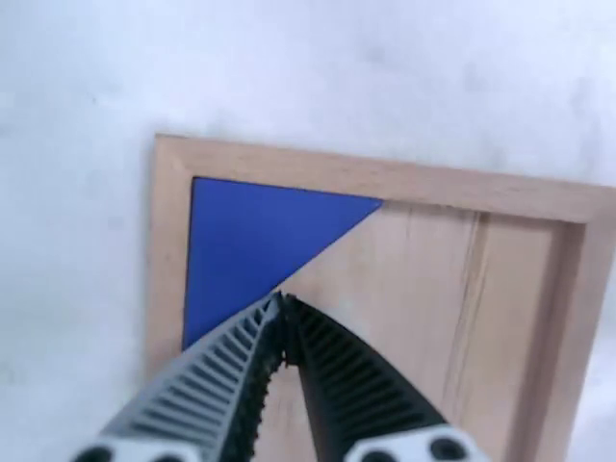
Checking: how far is the tray at (x=385, y=177) from my camera right now?
A) 6.2 centimeters B) 20.7 centimeters C) 11.3 centimeters D) 3.4 centimeters
C)
If I drew a straight line from the blue triangle at (x=245, y=236) to the tray at (x=385, y=177), how long would it be?
A) 4.0 centimeters B) 2.3 centimeters C) 1.3 centimeters D) 7.0 centimeters
A)
Checking: how far is the blue triangle at (x=245, y=236) from my camera right now?
A) 11.5 centimeters B) 7.7 centimeters
A)
